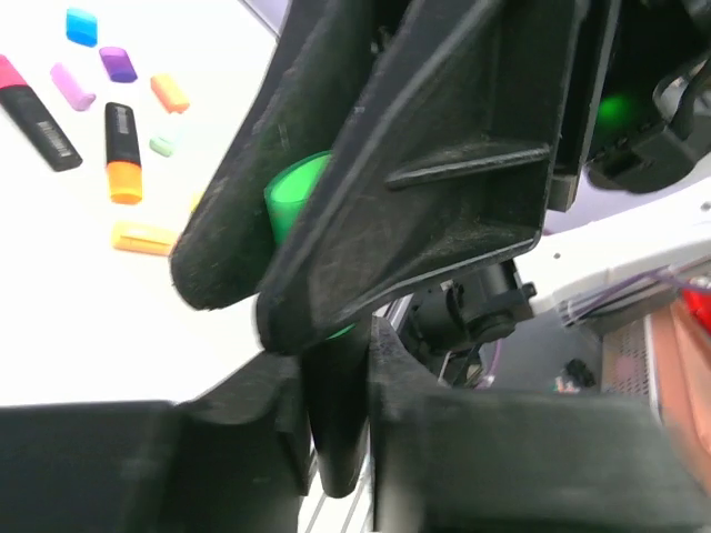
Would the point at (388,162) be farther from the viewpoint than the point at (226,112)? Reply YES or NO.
NO
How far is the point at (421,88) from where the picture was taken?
7.9 cm
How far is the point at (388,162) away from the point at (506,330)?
38.0 cm
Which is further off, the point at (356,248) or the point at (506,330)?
The point at (506,330)
